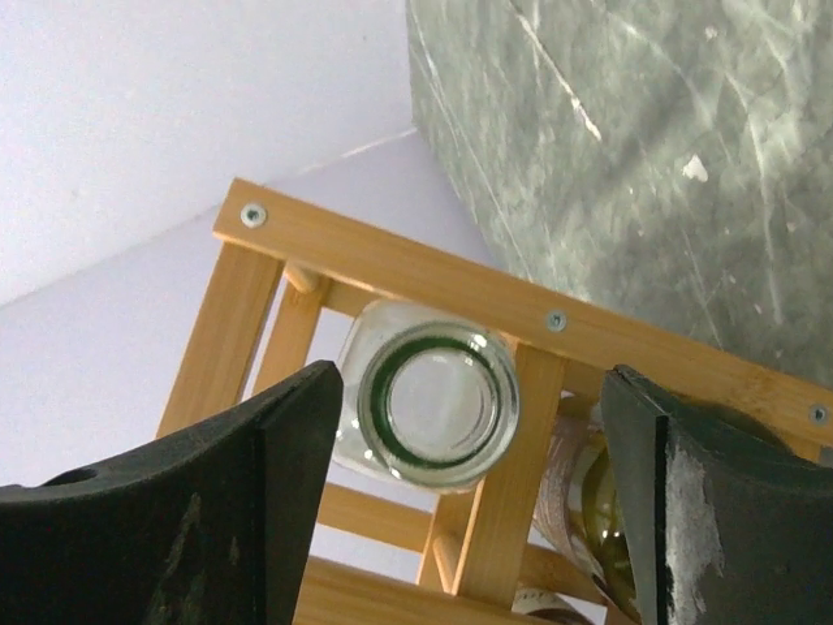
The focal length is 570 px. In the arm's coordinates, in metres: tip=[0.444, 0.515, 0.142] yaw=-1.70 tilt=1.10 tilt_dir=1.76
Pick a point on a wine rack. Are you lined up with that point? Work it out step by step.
Wine rack: at (660, 353)
Going straight down, the gripper lands at: (830, 197)
Offset right in the picture ≈ 0.010 m (measured in the arm's xy plane; from this camera angle, the point appears left of the landing spot)
Offset up in the picture ≈ -0.041 m
Picture right, in the arm's axes = (cos(yaw), sin(yaw)) = (cos(-1.70), sin(-1.70)) = (-0.129, -0.992)
Picture up, in the arm's axes = (-sin(yaw), cos(yaw)) = (0.992, -0.129)
Move = offset right × picture right + offset up × picture up = 0.010 × (-0.129, -0.992) + (-0.041) × (0.992, -0.129) = (-0.042, -0.005) m
Target = tip + move = (0.444, 0.515) + (-0.042, -0.005) = (0.402, 0.510) m
Distance to move = √((-0.042)² + (-0.005)²) = 0.042 m
Lined up (within 0.02 m)? 0.042 ≥ 0.02, so no
